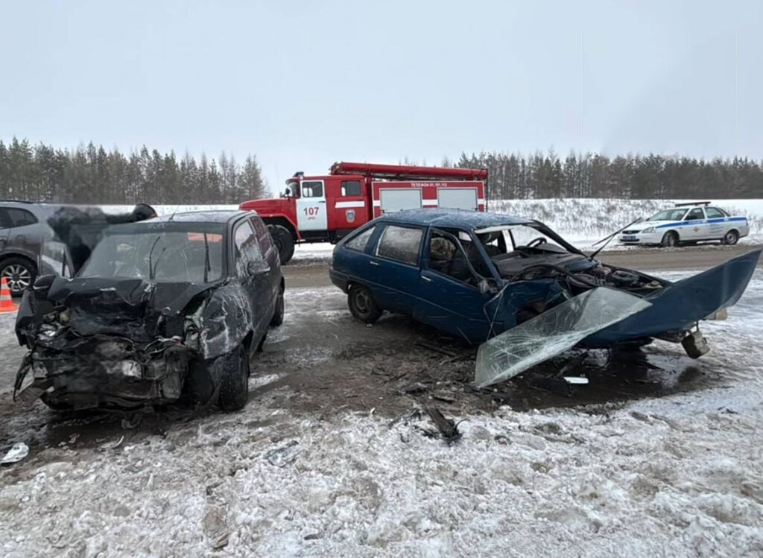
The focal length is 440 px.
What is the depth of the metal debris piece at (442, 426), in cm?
341.8
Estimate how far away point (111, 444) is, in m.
3.24
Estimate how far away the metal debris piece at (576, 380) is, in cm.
418.4
